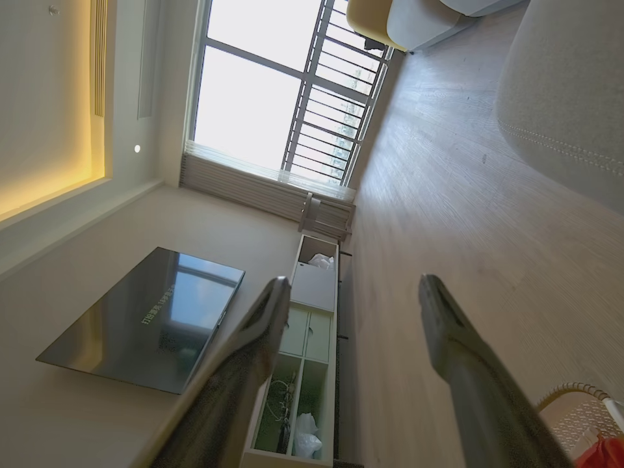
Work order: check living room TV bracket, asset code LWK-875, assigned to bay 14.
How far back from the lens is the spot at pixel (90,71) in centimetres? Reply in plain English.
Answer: Judging by eye, the spot at pixel (90,71) is 285 cm from the camera.
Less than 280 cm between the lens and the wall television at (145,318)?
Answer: Yes.
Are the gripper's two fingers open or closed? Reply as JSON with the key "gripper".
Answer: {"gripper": "open"}
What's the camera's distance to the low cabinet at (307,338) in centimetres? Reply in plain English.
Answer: Looking through the camera, the low cabinet at (307,338) is about 181 cm away.
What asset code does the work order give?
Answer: LWK-875
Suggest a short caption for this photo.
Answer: Tilted view of a living room
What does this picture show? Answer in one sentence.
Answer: It shows a living room seen sideways past two dark gripper fingers, with a wall-mounted screen, a low storage unit, a wood-look floor and a bright window with railings outside.
